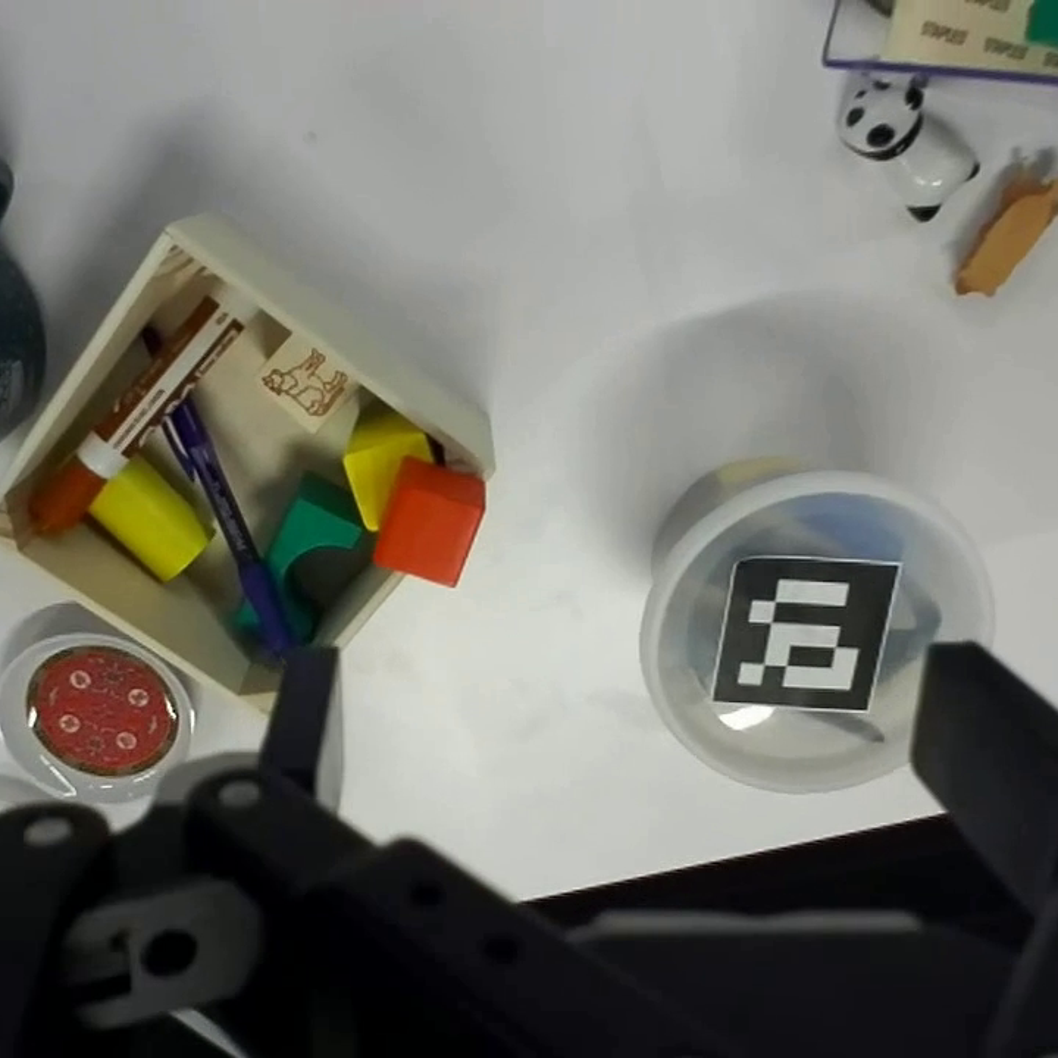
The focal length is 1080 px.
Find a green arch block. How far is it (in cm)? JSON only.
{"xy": [316, 523], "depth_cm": 40.8}
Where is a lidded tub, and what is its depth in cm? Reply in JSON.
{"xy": [811, 632], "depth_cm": 37.3}
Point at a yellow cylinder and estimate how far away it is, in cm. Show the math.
Location: (152, 519)
Opposite edges: (110, 480), (192, 562)
Apparent span = √((192 - 110)² + (562 - 480)²) = 116 px
True span ≈ 4.4 cm
Distance = focal length · true span / apparent span = 1080 · 4.4 / 116 = 41.0 cm
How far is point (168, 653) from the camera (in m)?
0.397
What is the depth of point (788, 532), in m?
0.362
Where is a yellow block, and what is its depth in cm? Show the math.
Location: (382, 453)
Opposite edges: (353, 494), (411, 424)
Apparent span = √((411 - 353)² + (494 - 424)²) = 91 px
True span ≈ 3.2 cm
Distance = focal length · true span / apparent span = 1080 · 3.2 / 91 = 38.0 cm
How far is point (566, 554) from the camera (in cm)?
45.2
